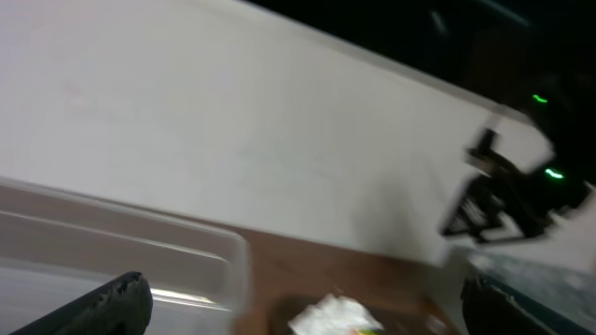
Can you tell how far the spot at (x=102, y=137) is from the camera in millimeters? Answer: 552 millimetres
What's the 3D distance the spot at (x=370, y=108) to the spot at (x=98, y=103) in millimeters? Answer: 451 millimetres
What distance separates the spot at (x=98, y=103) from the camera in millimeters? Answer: 536 millimetres
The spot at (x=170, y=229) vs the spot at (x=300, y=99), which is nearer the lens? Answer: The spot at (x=170, y=229)
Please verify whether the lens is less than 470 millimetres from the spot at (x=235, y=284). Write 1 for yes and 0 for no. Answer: 1
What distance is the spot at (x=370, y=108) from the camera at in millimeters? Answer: 639 millimetres
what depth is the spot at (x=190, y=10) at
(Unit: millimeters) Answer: 528 millimetres
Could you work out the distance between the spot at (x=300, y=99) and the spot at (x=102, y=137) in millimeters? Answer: 325 millimetres
